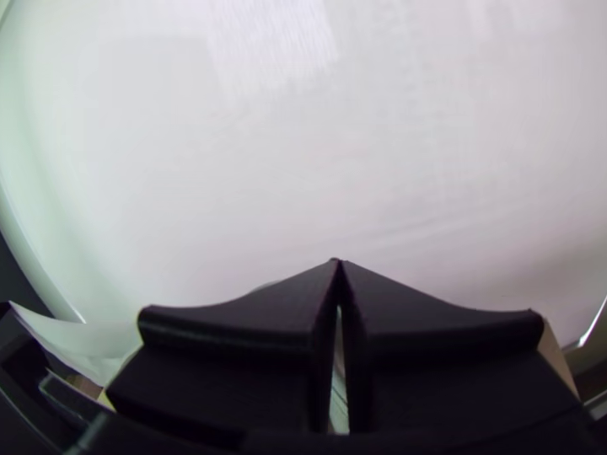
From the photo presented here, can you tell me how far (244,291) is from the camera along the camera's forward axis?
0.555 meters

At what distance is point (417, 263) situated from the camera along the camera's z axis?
446mm

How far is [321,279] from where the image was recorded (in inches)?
3.17

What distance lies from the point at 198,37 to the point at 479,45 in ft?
1.237

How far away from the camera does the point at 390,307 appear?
0.056 metres

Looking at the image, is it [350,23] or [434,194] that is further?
[434,194]

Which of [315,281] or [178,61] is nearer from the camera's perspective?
[315,281]

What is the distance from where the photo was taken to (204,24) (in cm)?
30.7

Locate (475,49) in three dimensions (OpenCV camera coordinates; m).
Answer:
(0.211, -0.219, 0.262)

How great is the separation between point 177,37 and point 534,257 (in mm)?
694

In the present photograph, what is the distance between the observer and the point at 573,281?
0.407 meters

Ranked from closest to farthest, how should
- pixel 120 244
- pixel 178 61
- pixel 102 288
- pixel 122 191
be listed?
1. pixel 178 61
2. pixel 122 191
3. pixel 120 244
4. pixel 102 288

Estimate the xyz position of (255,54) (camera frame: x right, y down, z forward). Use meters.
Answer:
(-0.068, -0.220, 0.322)

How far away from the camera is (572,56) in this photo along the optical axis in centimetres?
21.7

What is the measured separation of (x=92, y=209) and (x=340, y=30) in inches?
25.02

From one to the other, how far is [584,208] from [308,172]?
49.9cm

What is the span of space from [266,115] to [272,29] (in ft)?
0.383

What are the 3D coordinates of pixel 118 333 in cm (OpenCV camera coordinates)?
(-68.6, 40.5, 85.5)

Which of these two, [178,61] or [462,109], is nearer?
[462,109]

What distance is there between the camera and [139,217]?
520 millimetres

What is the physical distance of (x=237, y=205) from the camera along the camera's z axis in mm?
451

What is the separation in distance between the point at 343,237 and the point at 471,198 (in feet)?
0.669

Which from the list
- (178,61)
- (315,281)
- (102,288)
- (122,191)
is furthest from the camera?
(102,288)
